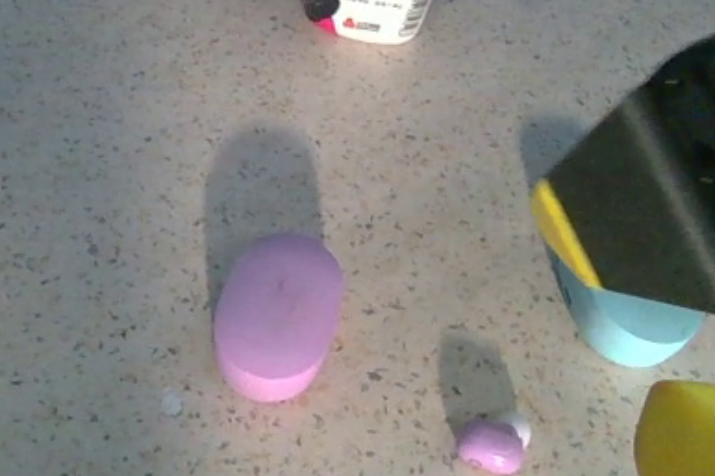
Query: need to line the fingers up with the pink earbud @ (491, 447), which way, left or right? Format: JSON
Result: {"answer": "right"}
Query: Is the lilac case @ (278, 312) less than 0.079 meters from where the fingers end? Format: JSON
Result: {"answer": false}
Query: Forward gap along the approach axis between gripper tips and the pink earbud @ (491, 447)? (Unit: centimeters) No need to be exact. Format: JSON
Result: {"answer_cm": 10}
